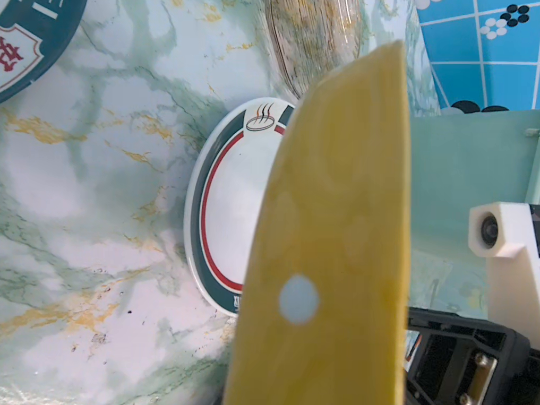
Of the point at <193, 195> and the plate near <237, 210>, which has the smaller depth? Answer in a sentence.
That's the point at <193, 195>.
Depth of the point at <317, 29> from the viewer? A rough figure will do. Tell me briefly.
15 inches or so.
How far is the plate near <237, 210> located from the point at <182, 51>? A rough figure will do. Tell me briefly.
~5 inches
The point at <518, 22> vs the point at <209, 304>, which is nearer the lens? Tell me briefly.
Should be the point at <209, 304>.
Depth of the point at <155, 135> from the viewer? A rough figure will do. Tell me briefly.
10 inches.
how about the point at <154, 245>, is it farther than 20 inches from the camera
no
